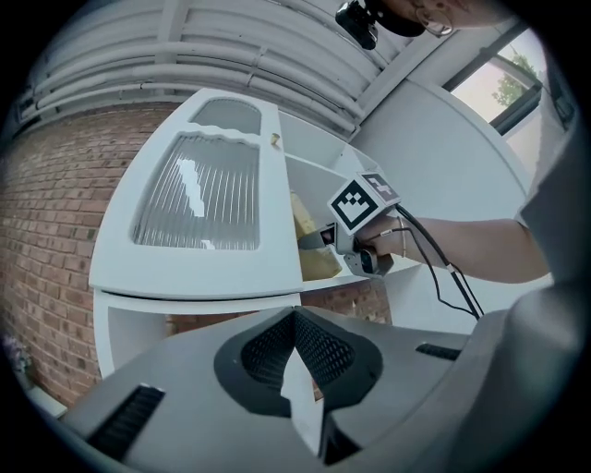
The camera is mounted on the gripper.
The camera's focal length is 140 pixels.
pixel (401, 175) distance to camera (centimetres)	86.7
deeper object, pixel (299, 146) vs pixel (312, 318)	pixel (299, 146)
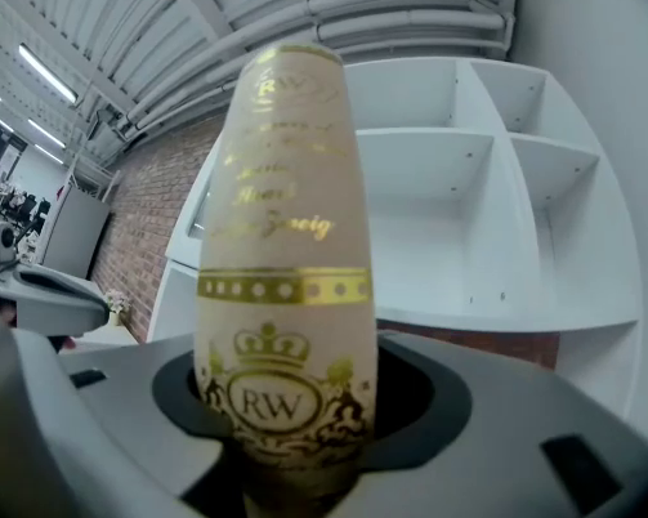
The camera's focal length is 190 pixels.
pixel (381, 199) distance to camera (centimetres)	53.5
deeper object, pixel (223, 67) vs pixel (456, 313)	pixel (223, 67)
